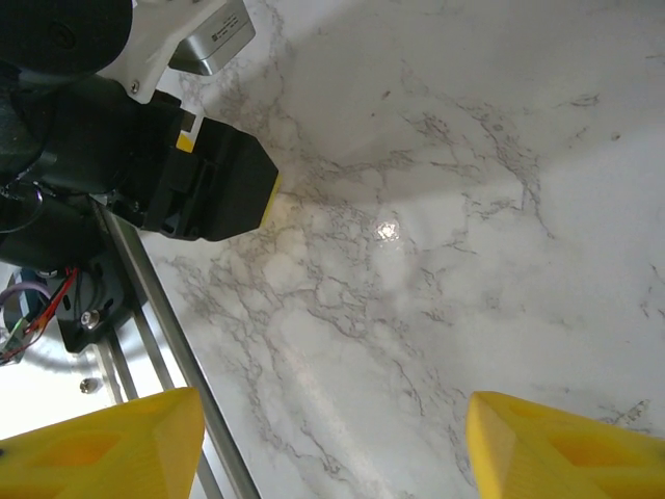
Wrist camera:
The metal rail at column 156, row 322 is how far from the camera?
Depth: 297 millimeters.
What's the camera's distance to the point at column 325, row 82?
Its depth is about 298 millimeters.
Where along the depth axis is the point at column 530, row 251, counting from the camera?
The camera is 205 millimeters from the point at column 530, row 251.
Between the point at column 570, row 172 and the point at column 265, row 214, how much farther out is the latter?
The point at column 265, row 214 is farther by 38 millimeters.
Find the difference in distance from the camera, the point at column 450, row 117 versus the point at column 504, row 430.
Close to 173 millimeters.
